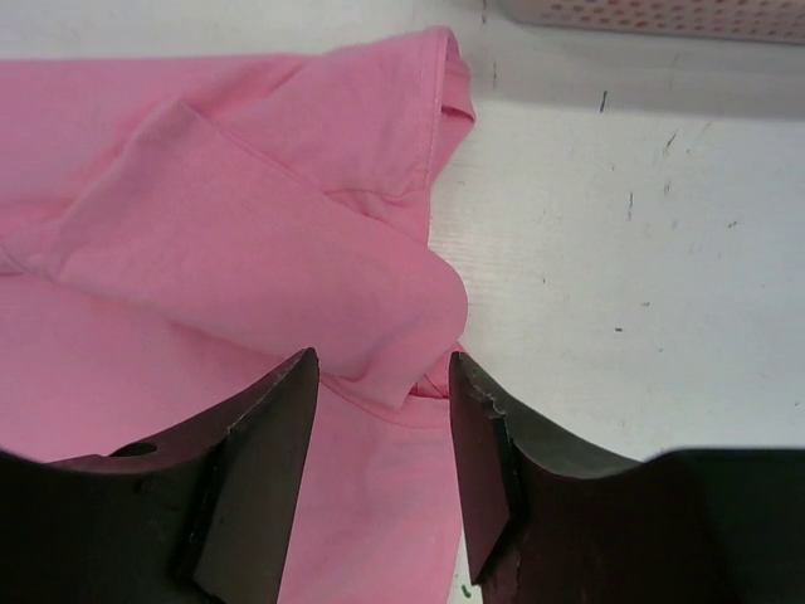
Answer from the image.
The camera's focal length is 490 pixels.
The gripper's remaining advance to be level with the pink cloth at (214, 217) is 4.1 inches.
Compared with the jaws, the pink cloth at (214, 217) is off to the left.
